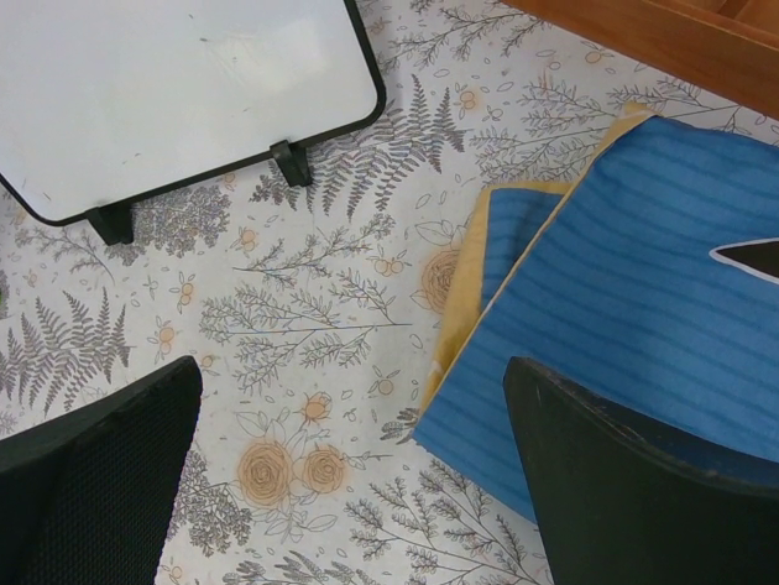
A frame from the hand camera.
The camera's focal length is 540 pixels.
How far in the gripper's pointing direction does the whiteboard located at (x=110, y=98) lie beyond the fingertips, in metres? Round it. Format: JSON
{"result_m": 0.24}

